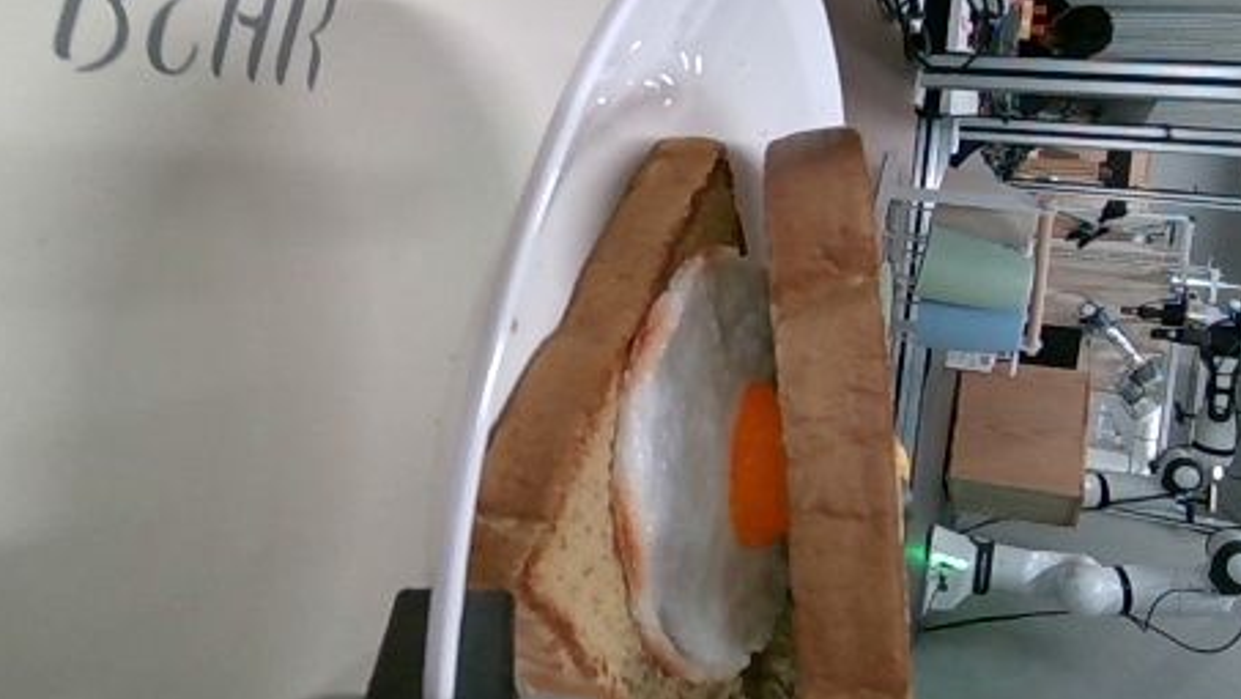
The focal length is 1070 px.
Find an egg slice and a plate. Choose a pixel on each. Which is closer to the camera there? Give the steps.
Egg slice: pixel (702, 511), depth ≈ 20.1 cm
Plate: pixel (713, 39), depth ≈ 22.3 cm
Comparison: 20.1 < 22.3
Closer to the camera: egg slice
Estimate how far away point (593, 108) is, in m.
0.200
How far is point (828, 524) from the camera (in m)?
0.179
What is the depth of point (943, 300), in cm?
112.9
